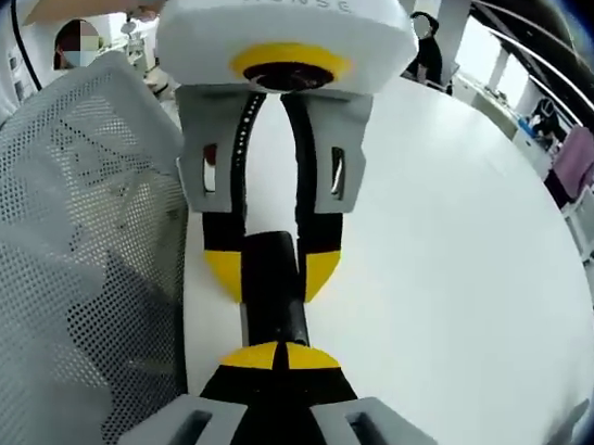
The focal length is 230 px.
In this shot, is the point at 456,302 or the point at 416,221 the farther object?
the point at 416,221

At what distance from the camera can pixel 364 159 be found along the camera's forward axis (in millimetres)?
113

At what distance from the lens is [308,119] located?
0.334 feet

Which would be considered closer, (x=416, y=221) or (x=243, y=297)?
(x=243, y=297)

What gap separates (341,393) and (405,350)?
0.12 m

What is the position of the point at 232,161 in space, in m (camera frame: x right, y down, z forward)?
(-0.032, -0.031, 0.109)

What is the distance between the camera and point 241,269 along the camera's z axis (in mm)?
138

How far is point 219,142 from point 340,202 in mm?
69

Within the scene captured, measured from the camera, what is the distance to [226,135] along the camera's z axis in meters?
0.10

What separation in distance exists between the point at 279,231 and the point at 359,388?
13.8 centimetres

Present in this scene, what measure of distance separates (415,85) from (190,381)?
929mm

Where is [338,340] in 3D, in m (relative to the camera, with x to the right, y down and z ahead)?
(0.032, 0.085, 0.150)

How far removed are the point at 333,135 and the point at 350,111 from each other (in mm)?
15

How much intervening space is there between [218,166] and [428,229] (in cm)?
22.1

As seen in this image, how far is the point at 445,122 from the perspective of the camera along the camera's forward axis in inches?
17.49

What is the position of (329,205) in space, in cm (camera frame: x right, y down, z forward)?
(1.8, -0.9, 12.3)

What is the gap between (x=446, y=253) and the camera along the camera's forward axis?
0.21m

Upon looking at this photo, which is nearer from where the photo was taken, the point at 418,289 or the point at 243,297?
the point at 243,297

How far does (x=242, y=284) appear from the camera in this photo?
146 mm

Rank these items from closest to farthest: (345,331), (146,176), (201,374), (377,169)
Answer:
(201,374) → (345,331) → (146,176) → (377,169)

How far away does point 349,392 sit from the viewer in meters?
0.06

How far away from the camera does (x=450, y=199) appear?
26.3cm

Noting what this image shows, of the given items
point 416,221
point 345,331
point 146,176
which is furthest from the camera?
point 416,221
